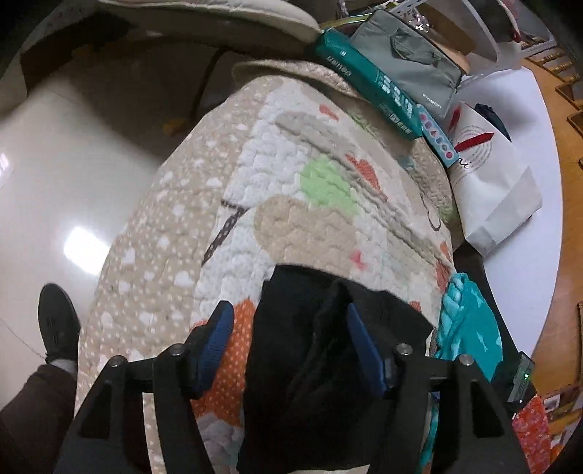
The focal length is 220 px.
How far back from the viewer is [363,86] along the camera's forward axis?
373 mm

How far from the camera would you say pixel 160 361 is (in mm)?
62

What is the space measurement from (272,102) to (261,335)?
293mm

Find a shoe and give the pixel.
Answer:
(58,325)

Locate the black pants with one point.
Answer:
(321, 365)

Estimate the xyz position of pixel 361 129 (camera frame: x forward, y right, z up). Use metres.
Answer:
(0.422, 0.153, 0.251)

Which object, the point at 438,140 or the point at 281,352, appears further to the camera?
the point at 438,140

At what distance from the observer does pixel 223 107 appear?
0.858ft

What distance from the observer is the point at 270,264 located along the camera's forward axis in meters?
0.183

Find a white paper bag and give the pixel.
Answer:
(488, 182)

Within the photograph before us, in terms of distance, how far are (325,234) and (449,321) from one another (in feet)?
1.177

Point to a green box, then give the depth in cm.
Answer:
(364, 84), 36.8 cm

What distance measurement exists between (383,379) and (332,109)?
0.417m

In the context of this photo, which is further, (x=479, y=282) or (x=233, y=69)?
(x=479, y=282)

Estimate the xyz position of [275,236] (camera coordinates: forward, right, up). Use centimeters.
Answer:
(19.6, -1.4, 0.8)

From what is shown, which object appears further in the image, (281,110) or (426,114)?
(426,114)

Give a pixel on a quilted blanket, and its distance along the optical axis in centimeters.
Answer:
[292, 204], 21.9 centimeters

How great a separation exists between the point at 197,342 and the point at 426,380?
86 millimetres

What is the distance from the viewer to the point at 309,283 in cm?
17.7

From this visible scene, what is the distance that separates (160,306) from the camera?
13.7cm

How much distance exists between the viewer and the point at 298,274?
0.180 metres

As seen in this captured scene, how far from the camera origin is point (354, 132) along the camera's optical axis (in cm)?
37.2

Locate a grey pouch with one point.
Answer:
(405,51)
